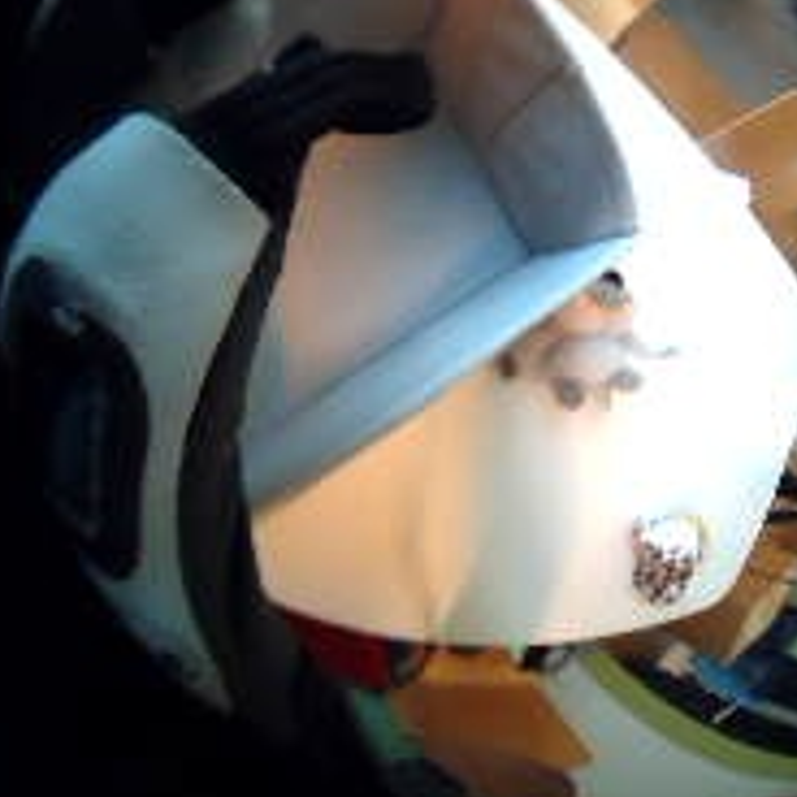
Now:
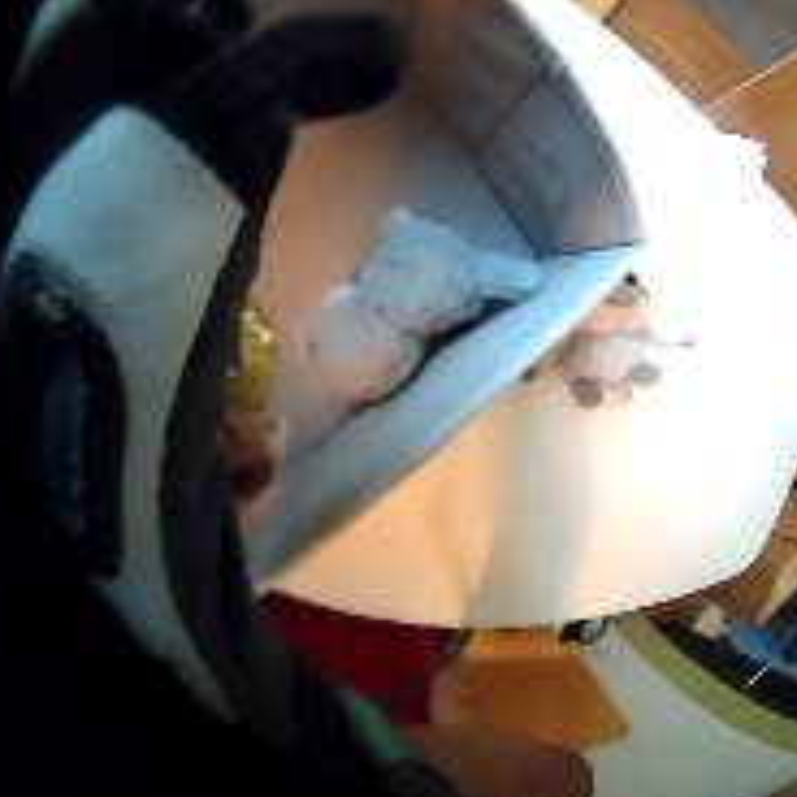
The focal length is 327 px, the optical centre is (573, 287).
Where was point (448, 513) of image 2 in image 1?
[419, 507]
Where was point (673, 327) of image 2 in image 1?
[656, 336]
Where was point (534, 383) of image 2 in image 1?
[516, 382]
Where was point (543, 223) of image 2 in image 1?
[539, 220]
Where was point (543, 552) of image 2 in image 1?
[514, 559]
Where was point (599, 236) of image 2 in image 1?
[592, 230]
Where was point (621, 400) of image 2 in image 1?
[601, 404]
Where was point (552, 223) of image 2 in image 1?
[547, 219]
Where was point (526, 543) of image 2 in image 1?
[497, 548]
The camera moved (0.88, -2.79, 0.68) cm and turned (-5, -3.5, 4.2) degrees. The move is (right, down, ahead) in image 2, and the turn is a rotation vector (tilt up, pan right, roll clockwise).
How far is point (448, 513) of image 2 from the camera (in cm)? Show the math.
Match in image 1: (419, 507)
Lens distortion: too large to triangulate
Depth ≈ 24.5 cm
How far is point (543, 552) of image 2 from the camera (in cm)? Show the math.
Match in image 1: (514, 559)
Lens distortion: too large to triangulate
Depth ≈ 29.4 cm
